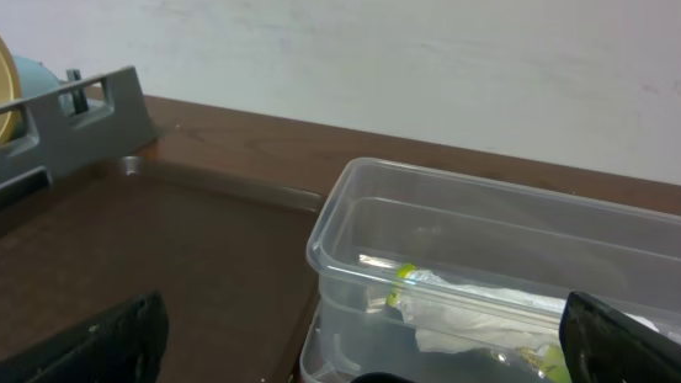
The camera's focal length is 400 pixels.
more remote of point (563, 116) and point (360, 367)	Point (563, 116).
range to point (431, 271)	0.353m.
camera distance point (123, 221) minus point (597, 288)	0.059m.
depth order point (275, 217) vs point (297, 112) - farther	Point (297, 112).
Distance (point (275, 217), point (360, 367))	0.191m.
